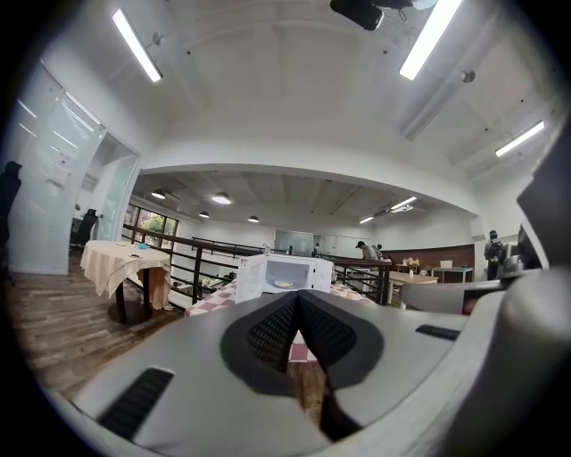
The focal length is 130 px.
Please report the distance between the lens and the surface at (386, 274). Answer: 5.3 ft
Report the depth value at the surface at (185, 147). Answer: 6.0 ft
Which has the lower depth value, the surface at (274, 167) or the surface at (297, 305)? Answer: the surface at (297, 305)
